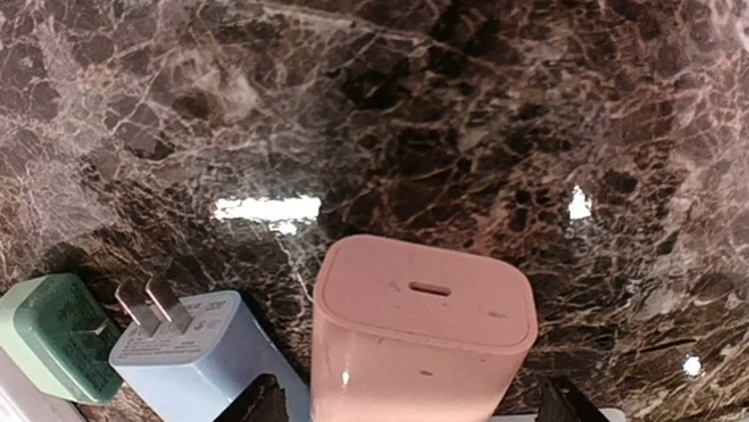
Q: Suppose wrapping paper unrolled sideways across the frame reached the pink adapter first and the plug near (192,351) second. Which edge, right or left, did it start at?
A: Right.
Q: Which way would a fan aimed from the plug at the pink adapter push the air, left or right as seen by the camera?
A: Right.
